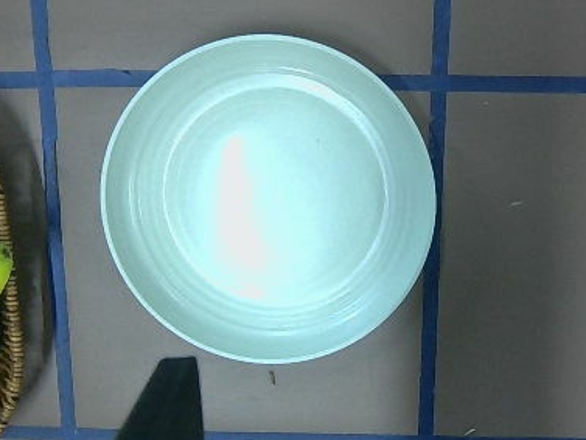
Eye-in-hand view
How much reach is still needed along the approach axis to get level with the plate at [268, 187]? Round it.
29 centimetres along the approach axis.

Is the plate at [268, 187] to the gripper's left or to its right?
Left, I think.

